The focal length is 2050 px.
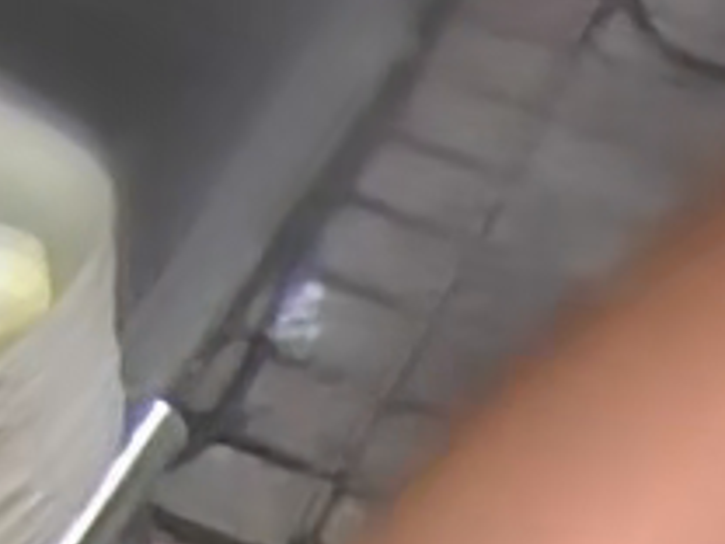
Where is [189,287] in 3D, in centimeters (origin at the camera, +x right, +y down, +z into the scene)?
(-12.2, 1.1, 145.4)

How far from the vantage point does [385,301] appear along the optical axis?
1.475 meters

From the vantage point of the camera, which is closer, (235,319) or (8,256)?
(8,256)

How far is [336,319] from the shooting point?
1.467 meters

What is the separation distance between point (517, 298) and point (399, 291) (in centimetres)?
8.6

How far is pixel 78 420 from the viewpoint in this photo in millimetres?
585

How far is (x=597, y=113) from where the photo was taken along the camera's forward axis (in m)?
1.503

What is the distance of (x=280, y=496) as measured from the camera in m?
1.398

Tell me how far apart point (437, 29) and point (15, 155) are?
97.2 centimetres

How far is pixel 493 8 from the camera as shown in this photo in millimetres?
1557

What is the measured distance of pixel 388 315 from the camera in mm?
1471

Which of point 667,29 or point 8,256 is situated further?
point 667,29

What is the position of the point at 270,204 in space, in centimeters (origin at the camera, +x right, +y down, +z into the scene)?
(-6.7, -4.9, 148.8)

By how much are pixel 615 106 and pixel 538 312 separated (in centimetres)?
16.3

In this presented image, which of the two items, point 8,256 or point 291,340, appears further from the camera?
point 291,340

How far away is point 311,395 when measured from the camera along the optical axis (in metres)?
1.441

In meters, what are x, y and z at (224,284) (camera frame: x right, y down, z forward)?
(-0.098, 0.009, 1.463)

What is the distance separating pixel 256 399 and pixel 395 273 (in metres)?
0.140

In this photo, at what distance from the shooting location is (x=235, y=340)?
4.756 feet

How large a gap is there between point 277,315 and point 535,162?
0.221m

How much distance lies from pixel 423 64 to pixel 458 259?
0.156 m
